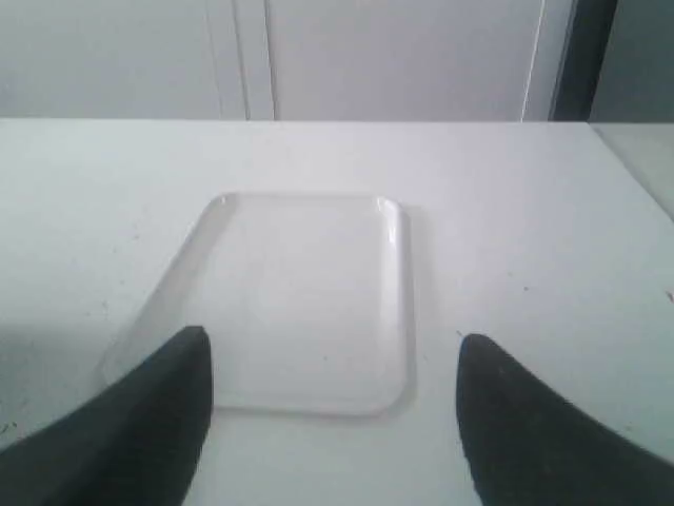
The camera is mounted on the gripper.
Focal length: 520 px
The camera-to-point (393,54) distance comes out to 31 inches.
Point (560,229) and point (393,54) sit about 17 inches from each other.
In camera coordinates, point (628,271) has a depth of 17 inches.
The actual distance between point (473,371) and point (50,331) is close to 14 inches.
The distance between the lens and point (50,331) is 15 inches.
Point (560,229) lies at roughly 19 inches from the camera.
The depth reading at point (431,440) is 12 inches.
